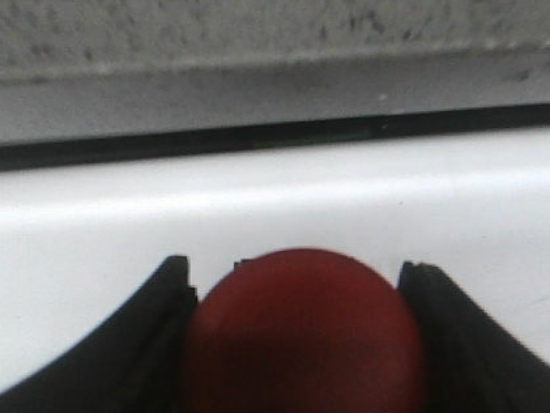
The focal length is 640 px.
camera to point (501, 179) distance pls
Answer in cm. 23.3 cm
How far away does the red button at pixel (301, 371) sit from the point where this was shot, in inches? 3.8 in
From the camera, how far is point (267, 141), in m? 0.236 m
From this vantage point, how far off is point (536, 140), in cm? 23.6 cm
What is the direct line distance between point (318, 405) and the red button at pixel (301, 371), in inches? 0.2 in
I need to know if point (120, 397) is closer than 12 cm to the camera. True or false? true
